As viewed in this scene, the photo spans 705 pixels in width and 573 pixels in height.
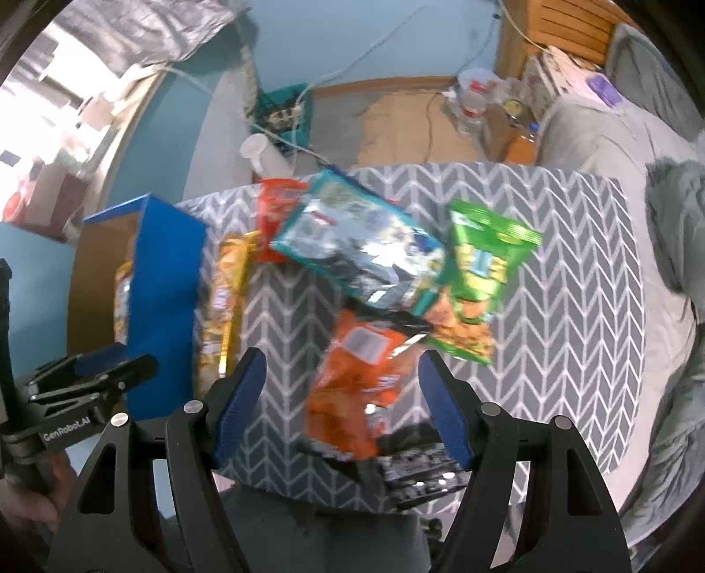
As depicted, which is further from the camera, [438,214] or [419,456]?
[438,214]

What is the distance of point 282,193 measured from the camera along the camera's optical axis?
0.288m

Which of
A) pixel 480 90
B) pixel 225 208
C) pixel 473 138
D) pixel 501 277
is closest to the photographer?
pixel 501 277

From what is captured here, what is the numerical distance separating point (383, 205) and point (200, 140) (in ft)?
2.903

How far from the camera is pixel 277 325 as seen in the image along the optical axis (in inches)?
11.32

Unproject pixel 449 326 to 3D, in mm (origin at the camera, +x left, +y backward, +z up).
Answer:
(-88, -209, -34)

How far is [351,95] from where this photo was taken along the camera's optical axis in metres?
1.145

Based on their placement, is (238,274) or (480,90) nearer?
(238,274)

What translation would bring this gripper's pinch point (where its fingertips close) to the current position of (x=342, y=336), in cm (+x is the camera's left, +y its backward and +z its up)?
(0.0, -8.3, -0.4)

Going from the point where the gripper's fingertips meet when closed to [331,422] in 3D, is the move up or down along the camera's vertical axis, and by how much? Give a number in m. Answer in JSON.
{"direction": "down", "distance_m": 0.070}

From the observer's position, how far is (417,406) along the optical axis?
9.40 inches

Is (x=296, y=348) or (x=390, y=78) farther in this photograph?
(x=390, y=78)

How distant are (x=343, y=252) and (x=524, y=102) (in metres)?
1.027

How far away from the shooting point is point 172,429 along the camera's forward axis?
0.198 ft

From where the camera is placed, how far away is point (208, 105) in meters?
0.780

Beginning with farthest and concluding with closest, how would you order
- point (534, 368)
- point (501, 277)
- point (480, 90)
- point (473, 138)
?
point (473, 138), point (480, 90), point (534, 368), point (501, 277)

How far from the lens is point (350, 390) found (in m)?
0.196

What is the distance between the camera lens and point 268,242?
277mm

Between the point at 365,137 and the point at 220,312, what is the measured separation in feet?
3.594

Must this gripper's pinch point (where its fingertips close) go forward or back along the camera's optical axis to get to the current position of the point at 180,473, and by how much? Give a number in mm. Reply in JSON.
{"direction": "back", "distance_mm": 83}

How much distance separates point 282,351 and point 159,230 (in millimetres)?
194

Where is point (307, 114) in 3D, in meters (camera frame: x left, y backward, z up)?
(0.164, -1.129, 0.833)

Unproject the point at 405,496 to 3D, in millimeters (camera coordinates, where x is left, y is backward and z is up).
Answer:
(-63, -203, -207)

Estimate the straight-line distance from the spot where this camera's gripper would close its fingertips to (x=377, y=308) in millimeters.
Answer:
116

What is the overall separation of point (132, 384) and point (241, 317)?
0.166 m

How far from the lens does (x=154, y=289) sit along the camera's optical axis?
9.78 inches

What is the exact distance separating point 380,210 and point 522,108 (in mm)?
973
